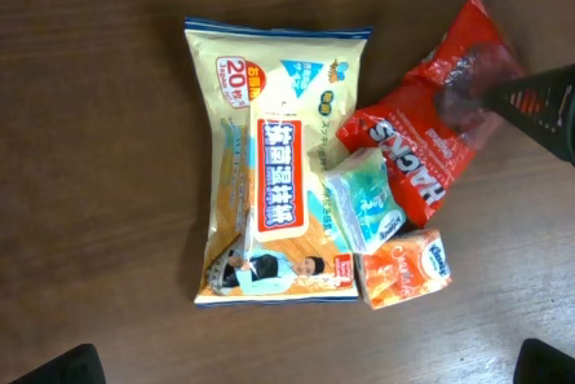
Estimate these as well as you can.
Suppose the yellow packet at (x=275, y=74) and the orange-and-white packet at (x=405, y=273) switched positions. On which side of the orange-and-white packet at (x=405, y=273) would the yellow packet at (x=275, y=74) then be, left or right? right
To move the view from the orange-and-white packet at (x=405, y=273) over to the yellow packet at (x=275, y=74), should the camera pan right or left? left
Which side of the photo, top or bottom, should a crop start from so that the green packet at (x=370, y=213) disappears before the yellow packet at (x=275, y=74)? bottom
